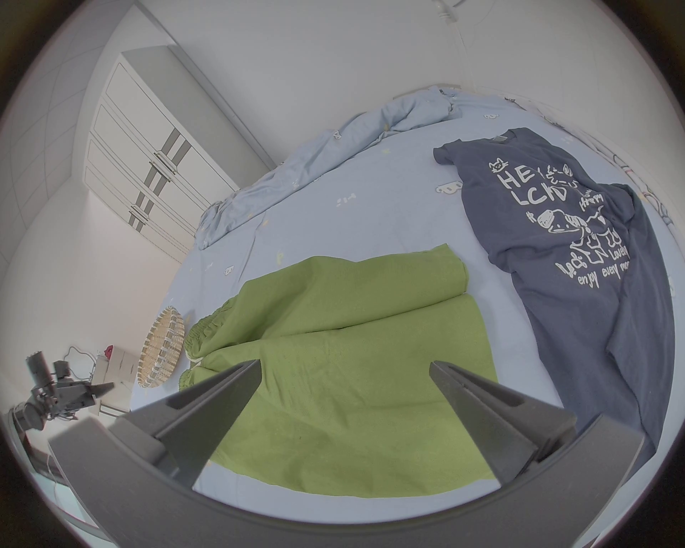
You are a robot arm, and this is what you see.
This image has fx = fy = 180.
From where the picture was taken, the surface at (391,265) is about 20.1 centimeters away.
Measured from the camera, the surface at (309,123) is 118.9 centimeters away.
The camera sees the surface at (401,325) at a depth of 16.5 centimeters.
